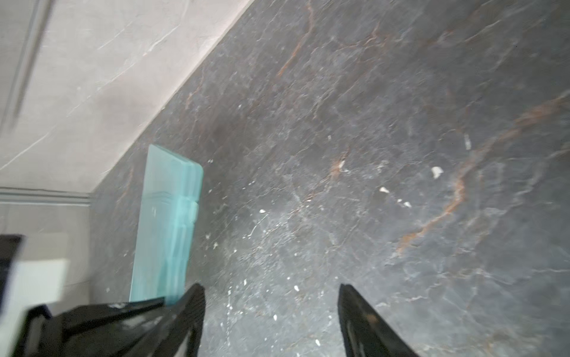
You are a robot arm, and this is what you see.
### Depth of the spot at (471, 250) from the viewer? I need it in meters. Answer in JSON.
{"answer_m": 0.175}

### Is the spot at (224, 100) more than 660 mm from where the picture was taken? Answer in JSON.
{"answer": false}

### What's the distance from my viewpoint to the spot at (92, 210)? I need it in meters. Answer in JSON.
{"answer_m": 0.677}

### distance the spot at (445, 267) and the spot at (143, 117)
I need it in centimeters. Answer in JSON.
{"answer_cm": 66.1}

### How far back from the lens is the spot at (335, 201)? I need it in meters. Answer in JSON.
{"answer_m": 0.244}

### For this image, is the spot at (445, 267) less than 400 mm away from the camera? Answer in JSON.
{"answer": true}

